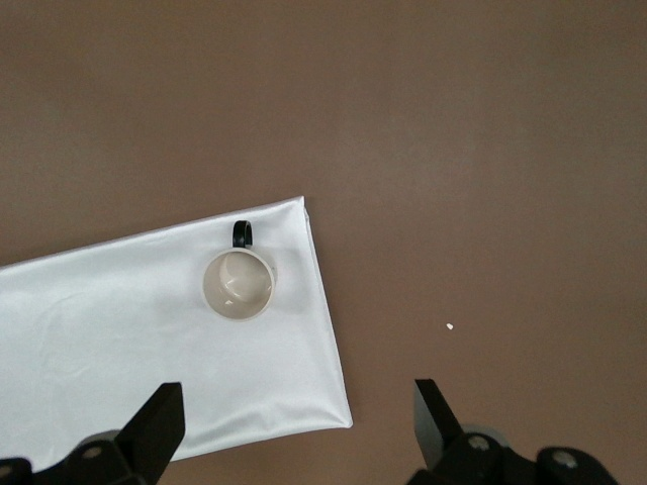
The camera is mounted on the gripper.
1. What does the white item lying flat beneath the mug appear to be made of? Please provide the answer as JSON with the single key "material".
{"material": "fabric"}
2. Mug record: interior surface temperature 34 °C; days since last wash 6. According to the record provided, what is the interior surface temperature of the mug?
34 °C
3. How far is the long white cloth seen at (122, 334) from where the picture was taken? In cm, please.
58
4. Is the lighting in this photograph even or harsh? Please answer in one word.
Even
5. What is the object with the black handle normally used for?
It is normally used for holding and drinking beverages.
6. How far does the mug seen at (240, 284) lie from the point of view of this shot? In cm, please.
58
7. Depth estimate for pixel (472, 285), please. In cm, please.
58
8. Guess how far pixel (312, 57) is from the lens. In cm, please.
55
